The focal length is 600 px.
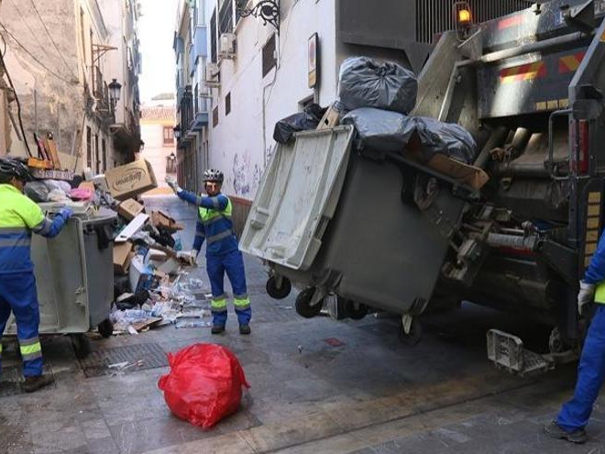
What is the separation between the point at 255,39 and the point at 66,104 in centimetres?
505

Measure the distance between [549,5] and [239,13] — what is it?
9877 millimetres

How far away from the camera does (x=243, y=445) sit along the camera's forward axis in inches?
127

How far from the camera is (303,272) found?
140 inches

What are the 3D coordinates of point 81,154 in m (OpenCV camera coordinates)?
(-5.53, -1.81, 15.09)

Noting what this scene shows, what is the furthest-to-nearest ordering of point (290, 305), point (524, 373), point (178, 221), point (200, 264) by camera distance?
point (178, 221)
point (200, 264)
point (290, 305)
point (524, 373)

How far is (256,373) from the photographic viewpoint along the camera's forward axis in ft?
14.2

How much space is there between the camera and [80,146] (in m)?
14.9

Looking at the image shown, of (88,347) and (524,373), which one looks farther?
(88,347)

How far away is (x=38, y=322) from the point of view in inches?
161

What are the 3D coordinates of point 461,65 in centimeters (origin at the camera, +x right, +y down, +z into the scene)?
(123, -125, 461)

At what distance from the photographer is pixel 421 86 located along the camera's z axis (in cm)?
455

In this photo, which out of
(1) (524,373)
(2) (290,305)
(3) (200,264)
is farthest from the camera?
(3) (200,264)

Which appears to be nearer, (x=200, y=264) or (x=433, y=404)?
(x=433, y=404)

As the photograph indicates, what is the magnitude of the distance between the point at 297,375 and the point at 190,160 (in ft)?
103

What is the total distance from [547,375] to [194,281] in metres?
4.83

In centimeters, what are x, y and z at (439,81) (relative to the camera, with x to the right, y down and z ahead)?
(106, -113, 462)

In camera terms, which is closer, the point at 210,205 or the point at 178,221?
the point at 210,205

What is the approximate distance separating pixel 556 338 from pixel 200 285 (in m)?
5.02

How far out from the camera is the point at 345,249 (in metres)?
3.37

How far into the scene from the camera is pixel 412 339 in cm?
363

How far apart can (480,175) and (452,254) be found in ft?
1.74

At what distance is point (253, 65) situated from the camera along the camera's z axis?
40.7 feet
